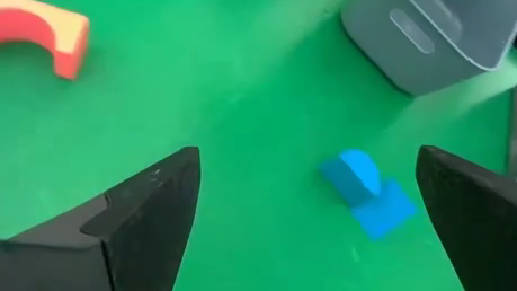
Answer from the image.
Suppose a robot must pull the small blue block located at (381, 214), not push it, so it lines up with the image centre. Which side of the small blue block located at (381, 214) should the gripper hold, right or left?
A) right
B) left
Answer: B
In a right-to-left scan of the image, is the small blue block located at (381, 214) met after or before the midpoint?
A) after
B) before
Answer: B
